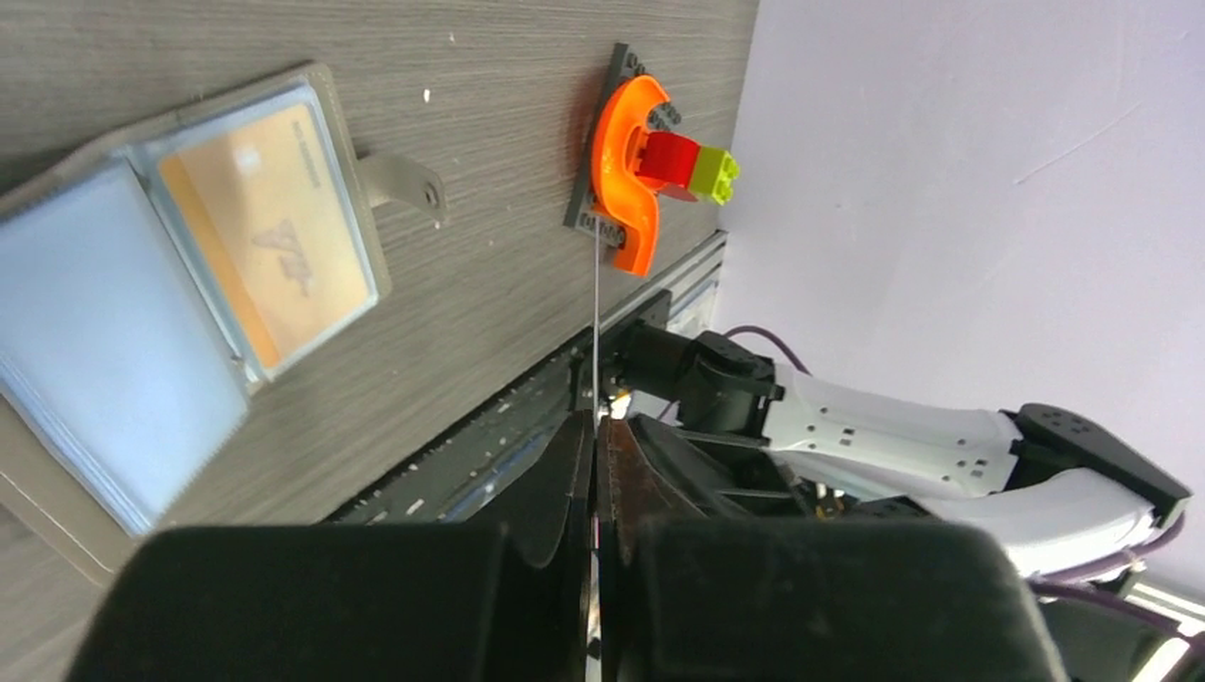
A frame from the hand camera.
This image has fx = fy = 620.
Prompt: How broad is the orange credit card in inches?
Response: 2.1 inches

